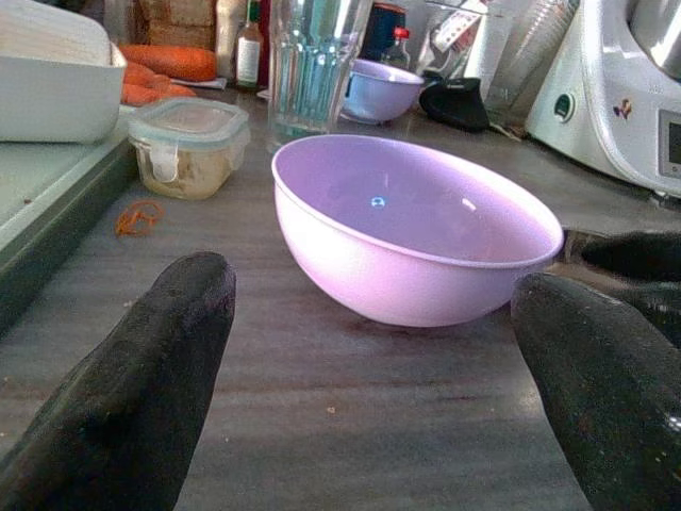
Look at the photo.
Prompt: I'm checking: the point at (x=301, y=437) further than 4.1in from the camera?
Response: yes

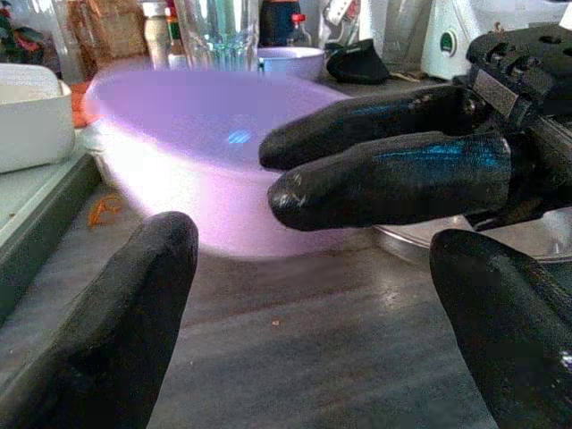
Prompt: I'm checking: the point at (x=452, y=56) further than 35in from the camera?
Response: no

